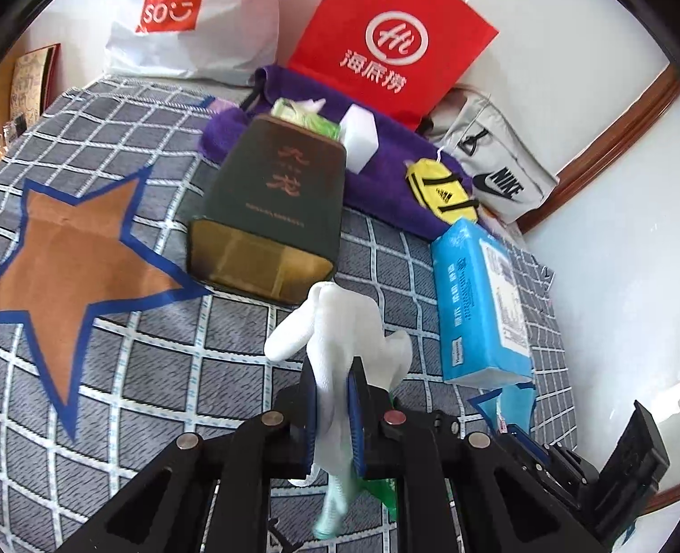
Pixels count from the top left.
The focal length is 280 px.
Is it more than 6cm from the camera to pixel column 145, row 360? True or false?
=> true
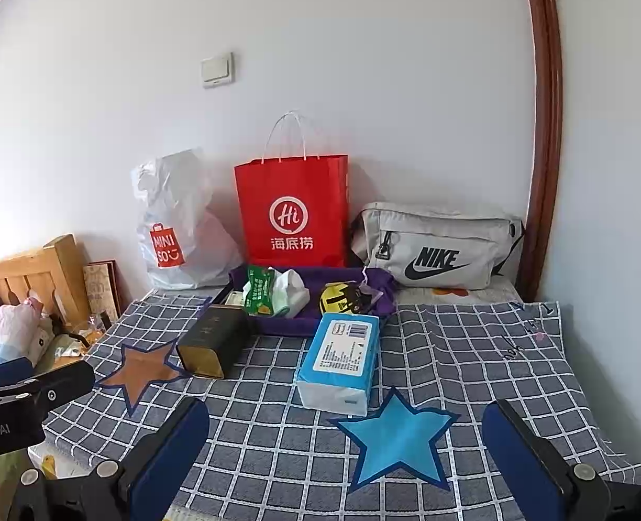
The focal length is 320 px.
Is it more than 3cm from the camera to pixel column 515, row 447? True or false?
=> true
